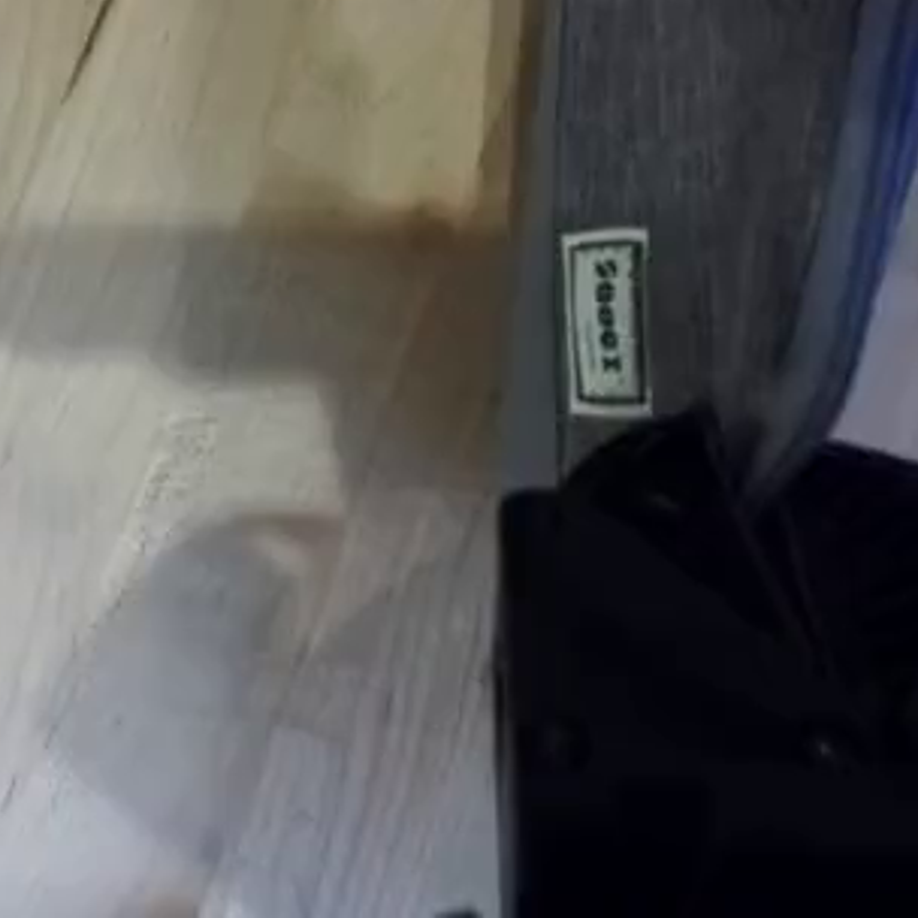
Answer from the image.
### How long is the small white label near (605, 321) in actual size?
3.6 cm.

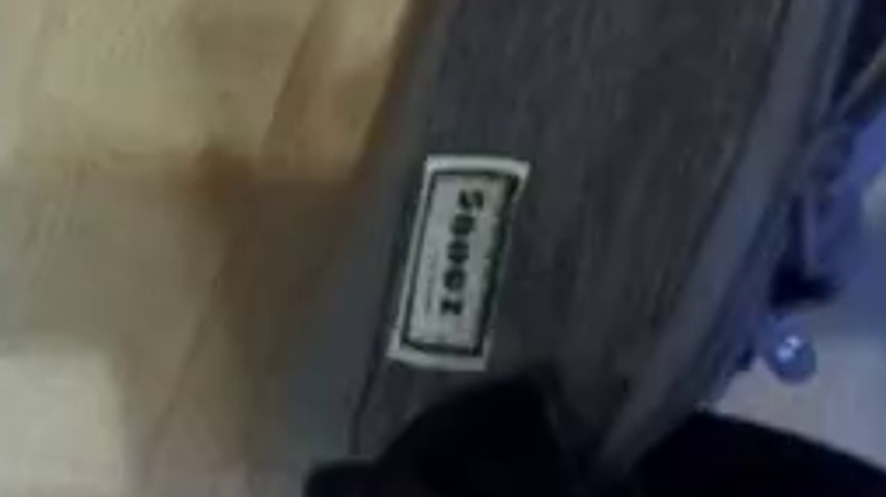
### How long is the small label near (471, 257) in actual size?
3.5 cm.

